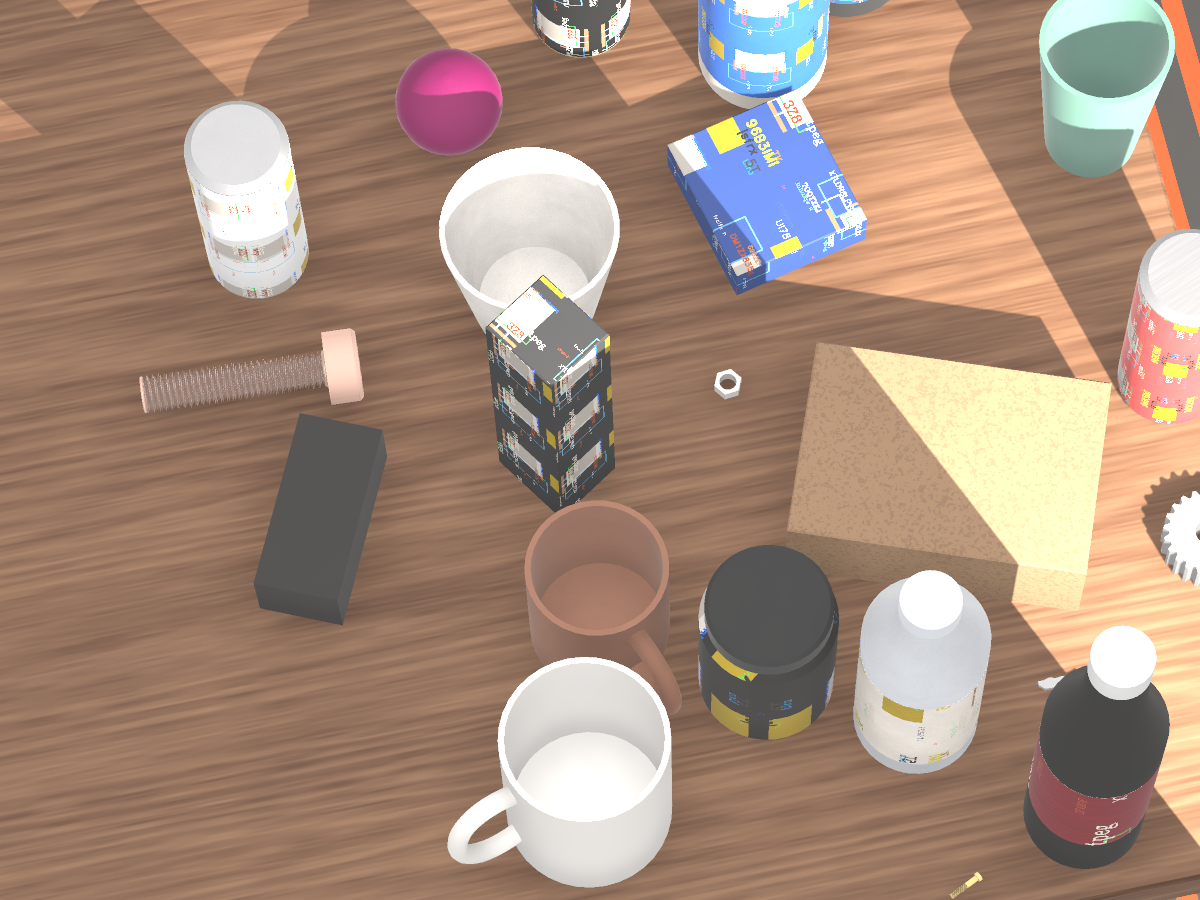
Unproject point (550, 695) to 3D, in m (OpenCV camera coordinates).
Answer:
(-0.024, 0.120, 2.232)

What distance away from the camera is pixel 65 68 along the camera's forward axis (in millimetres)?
2450

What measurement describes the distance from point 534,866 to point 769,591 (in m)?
0.191

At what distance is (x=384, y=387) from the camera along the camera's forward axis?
2376 millimetres

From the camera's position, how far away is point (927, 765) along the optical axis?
2.279 metres

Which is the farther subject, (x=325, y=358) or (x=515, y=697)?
(x=325, y=358)

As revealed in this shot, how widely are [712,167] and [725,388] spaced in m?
0.118

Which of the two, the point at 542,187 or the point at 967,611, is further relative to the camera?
the point at 542,187

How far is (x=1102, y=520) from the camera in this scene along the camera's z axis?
2.340 m

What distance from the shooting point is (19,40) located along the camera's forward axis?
2457 millimetres

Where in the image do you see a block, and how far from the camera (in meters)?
(320, 519), 2.309 meters

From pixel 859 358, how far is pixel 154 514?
1.222ft

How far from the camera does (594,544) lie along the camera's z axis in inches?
90.84

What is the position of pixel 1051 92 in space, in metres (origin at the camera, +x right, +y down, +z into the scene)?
(0.232, -0.183, 2.336)

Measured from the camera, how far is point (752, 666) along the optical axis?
7.224 feet

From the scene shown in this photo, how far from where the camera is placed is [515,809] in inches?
87.10

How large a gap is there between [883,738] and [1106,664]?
8.49 inches
